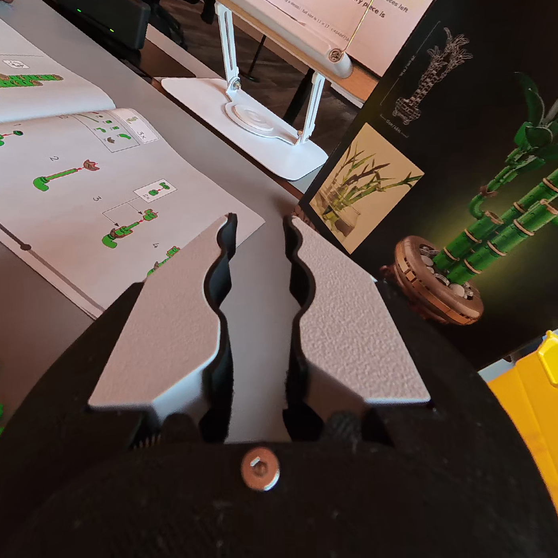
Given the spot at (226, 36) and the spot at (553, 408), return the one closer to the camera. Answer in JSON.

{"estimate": "spot at (553, 408)"}

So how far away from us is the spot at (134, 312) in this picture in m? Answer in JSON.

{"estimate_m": 0.084}

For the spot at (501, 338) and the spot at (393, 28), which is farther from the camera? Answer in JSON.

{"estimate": "spot at (393, 28)"}

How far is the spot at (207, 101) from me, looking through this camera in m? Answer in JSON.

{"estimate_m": 0.410}

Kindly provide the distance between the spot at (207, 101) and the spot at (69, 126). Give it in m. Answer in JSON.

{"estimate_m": 0.220}

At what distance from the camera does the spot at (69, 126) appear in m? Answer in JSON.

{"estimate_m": 0.240}

